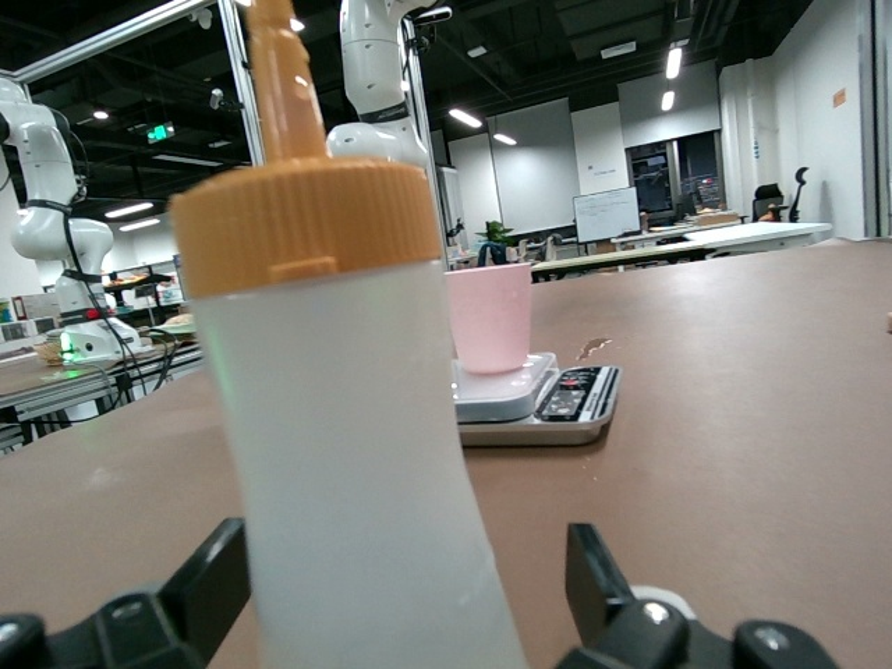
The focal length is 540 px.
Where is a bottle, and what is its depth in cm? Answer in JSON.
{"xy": [361, 462], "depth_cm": 9.5}
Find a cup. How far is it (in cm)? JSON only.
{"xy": [489, 318], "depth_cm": 41.8}
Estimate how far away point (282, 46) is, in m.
0.103
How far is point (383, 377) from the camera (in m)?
0.095
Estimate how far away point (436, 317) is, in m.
0.106
